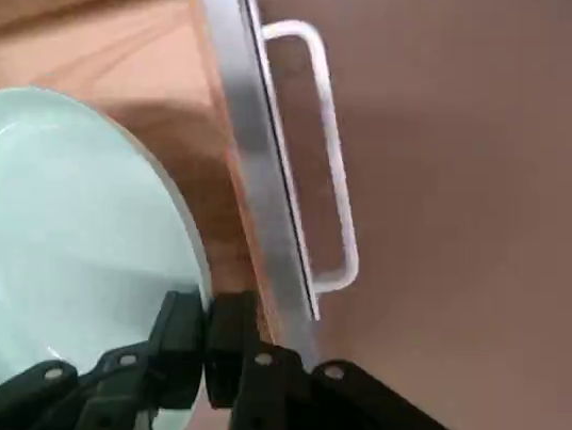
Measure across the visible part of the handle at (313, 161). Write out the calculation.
Real size ≈ 16.6 cm
Edges: (285, 20), (339, 289)
Size in pixels = √((339 − 285)² + (289 − 20)²) = 274 px
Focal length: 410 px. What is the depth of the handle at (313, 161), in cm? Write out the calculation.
Depth = focal length × real size / size in pixels = 410 × 16.6 / 274 = 24.8 cm
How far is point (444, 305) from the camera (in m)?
0.550
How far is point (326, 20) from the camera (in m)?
0.447
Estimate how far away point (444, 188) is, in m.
0.495
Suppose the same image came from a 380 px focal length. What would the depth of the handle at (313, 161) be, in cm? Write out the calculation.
Depth = focal length × real size / size in pixels = 380 × 16.6 / 274 = 23.0 cm
